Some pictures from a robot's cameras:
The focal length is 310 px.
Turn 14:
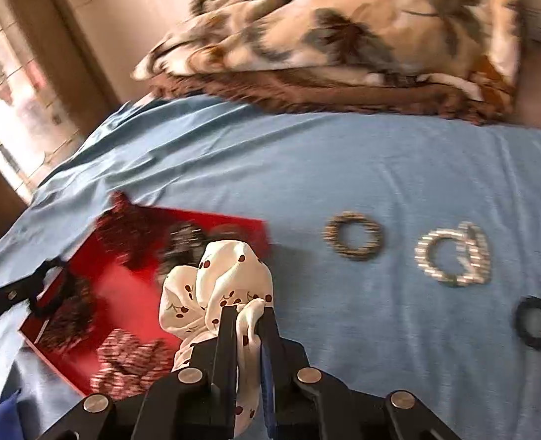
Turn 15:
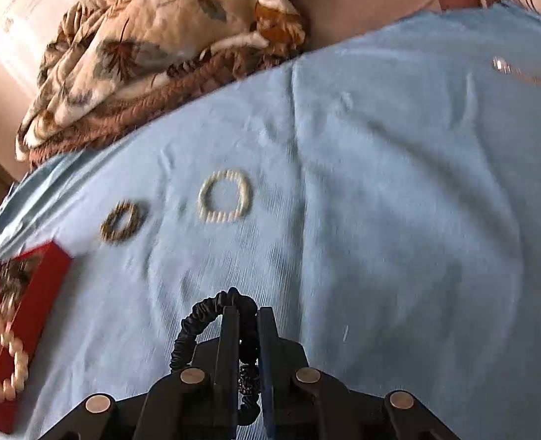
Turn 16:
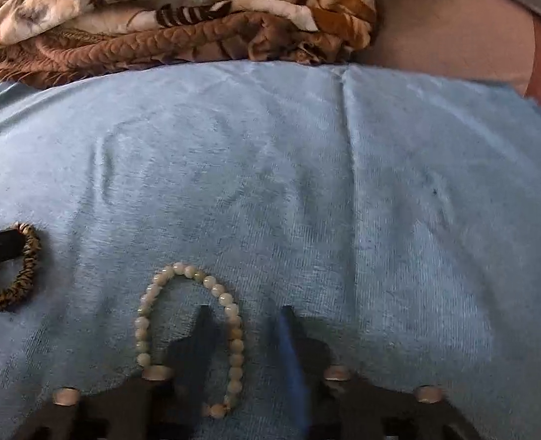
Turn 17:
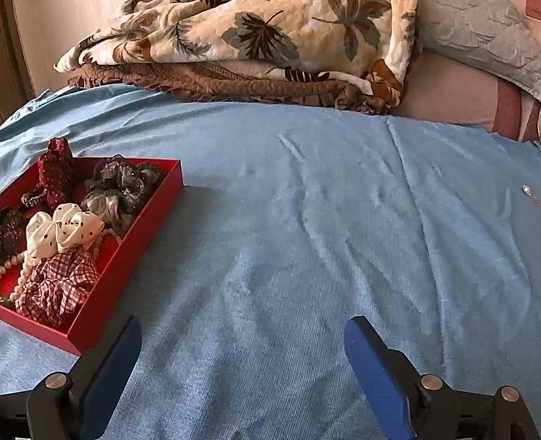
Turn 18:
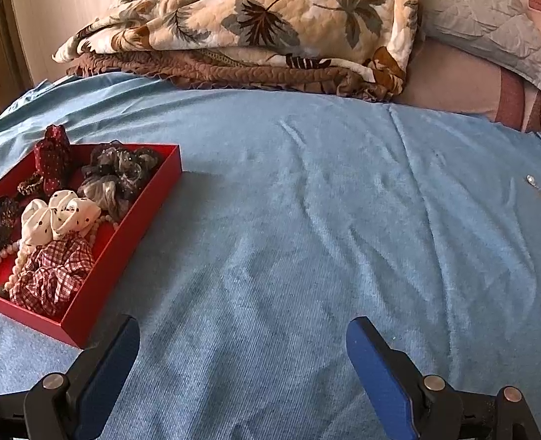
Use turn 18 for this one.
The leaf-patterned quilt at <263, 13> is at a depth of 47 cm.
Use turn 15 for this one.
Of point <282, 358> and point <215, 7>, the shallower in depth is point <282, 358>.
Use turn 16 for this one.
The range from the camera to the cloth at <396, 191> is 17 cm.
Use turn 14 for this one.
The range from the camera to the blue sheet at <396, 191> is 34 cm.
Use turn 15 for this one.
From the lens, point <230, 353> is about 9 cm away.
